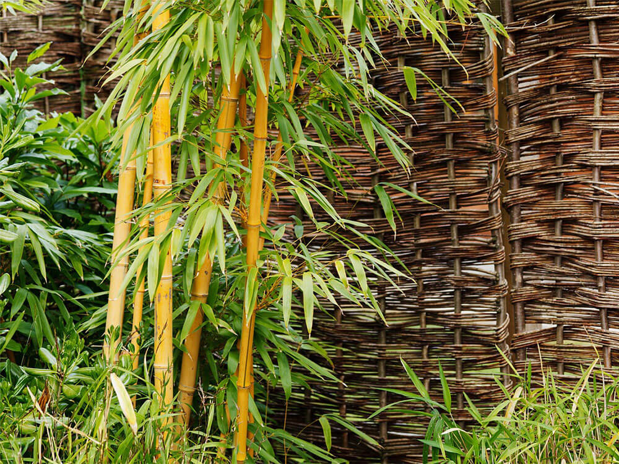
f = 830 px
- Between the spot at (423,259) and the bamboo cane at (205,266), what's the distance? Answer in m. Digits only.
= 0.7
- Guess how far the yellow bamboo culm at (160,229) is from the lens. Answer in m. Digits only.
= 1.8
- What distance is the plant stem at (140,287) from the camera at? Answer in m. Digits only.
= 1.8
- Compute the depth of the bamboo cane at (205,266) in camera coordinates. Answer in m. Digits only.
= 1.8
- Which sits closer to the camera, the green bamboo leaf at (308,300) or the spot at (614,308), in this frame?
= green bamboo leaf at (308,300)
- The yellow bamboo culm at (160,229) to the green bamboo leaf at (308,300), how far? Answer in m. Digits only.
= 0.4
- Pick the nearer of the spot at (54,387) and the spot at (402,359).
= spot at (54,387)
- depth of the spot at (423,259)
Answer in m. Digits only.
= 2.2
